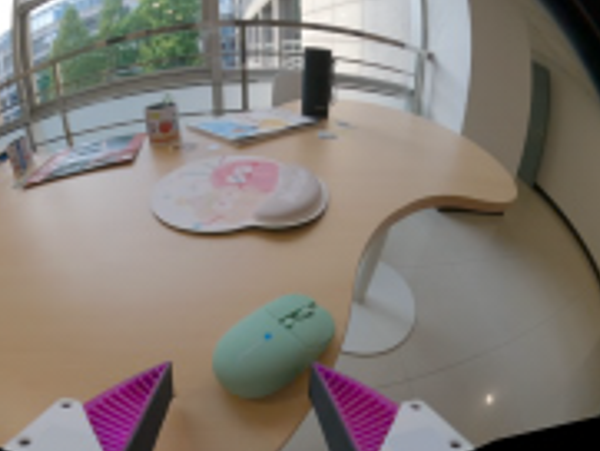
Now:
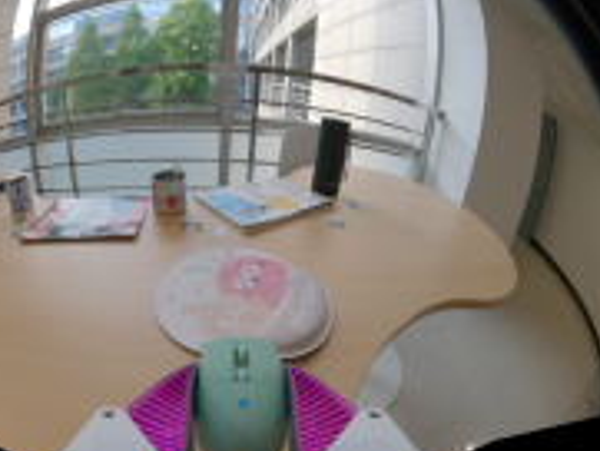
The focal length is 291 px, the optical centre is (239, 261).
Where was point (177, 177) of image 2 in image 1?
[168, 105]
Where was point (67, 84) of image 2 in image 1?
[56, 61]
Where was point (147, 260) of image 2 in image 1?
[144, 174]
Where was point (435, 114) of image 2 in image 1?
[425, 55]
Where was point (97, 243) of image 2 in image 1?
[97, 172]
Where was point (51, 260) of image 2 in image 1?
[53, 192]
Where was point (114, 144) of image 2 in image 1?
[108, 110]
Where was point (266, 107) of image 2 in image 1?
[256, 59]
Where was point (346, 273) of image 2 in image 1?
[338, 169]
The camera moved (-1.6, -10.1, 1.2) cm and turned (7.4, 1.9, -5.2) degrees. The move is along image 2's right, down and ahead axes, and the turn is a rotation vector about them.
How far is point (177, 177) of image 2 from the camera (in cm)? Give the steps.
In image 1: (168, 105)
Lens distortion: too large to triangulate
Estimated depth ≈ 57.1 cm
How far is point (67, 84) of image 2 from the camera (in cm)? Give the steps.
In image 1: (56, 61)
Lens distortion: too large to triangulate
Estimated depth ≈ 148.7 cm
